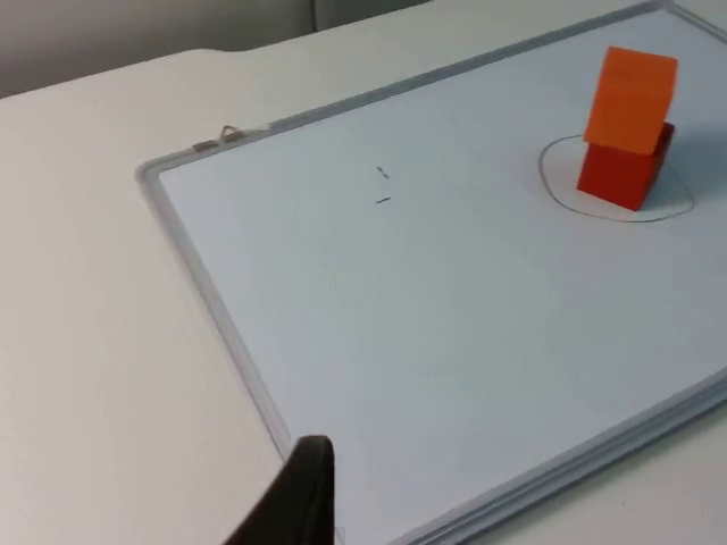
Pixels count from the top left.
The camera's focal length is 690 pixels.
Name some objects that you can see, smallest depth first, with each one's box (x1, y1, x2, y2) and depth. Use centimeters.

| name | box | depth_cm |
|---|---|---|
| orange cube | [584, 47, 678, 154] | 47.6 |
| whiteboard | [147, 11, 727, 545] | 50.5 |
| red cube | [578, 123, 675, 211] | 52.4 |

